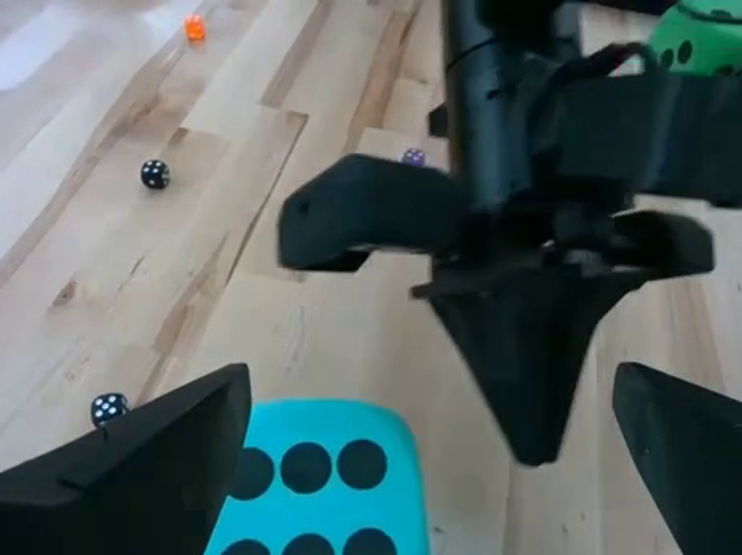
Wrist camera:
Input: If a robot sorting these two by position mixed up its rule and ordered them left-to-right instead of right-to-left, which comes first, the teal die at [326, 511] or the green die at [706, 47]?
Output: the teal die
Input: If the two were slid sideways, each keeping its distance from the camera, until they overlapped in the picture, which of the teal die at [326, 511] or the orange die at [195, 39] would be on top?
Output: the teal die
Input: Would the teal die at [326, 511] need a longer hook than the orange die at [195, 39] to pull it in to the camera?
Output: no
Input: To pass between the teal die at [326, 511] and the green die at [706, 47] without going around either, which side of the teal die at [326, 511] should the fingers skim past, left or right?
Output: right
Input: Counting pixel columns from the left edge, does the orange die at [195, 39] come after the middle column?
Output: no
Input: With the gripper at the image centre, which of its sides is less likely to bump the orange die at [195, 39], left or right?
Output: right
